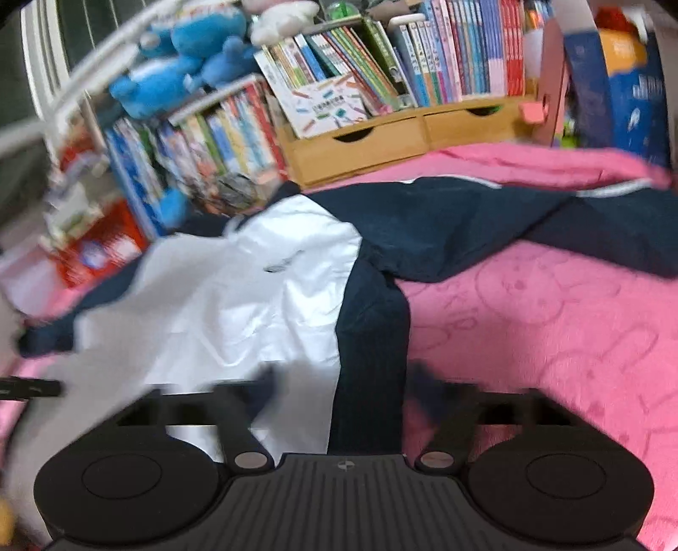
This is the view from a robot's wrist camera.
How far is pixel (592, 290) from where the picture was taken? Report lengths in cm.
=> 15.9 centimeters
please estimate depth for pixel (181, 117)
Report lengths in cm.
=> 49.2 centimeters
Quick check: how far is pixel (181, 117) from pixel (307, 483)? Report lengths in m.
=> 0.658 meters
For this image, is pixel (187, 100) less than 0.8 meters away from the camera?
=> yep
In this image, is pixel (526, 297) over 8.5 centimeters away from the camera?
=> yep
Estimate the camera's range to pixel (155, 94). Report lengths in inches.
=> 17.9 inches
